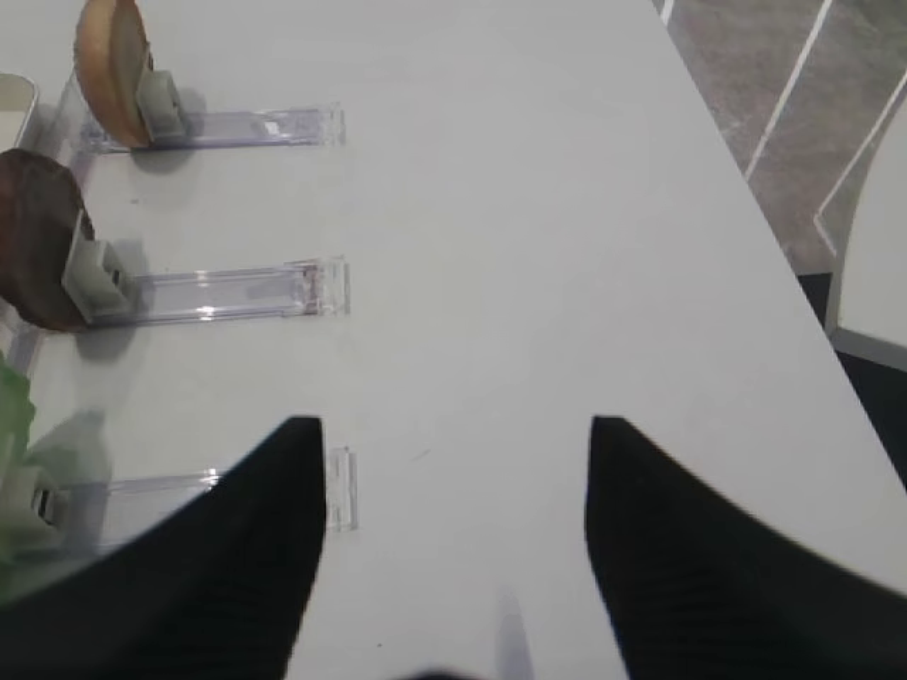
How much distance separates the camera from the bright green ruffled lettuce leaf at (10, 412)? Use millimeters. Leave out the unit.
302
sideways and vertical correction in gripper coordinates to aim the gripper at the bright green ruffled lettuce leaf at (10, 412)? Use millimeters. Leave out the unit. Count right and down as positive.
(-192, 81)
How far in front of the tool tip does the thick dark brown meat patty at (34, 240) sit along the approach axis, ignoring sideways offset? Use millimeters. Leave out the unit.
216
